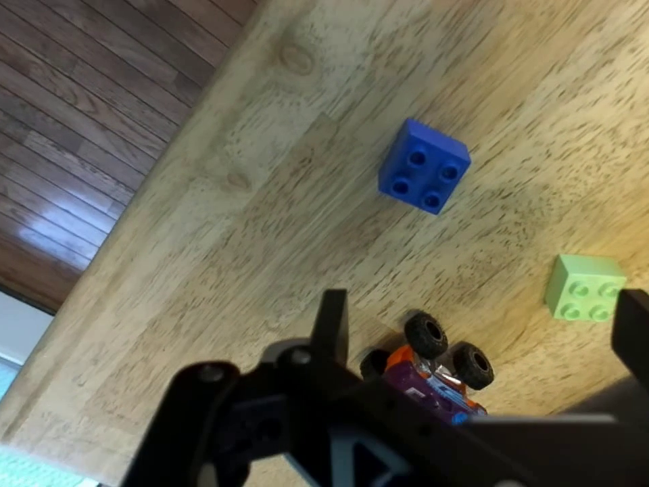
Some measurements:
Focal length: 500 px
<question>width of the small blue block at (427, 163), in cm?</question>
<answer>About 3.3 cm across.</answer>
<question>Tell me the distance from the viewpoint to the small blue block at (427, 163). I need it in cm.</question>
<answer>Maybe 21.9 cm.</answer>
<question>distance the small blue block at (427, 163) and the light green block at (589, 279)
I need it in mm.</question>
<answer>About 111 mm, straight-line.</answer>
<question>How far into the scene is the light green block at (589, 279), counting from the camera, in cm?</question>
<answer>26.1 cm.</answer>
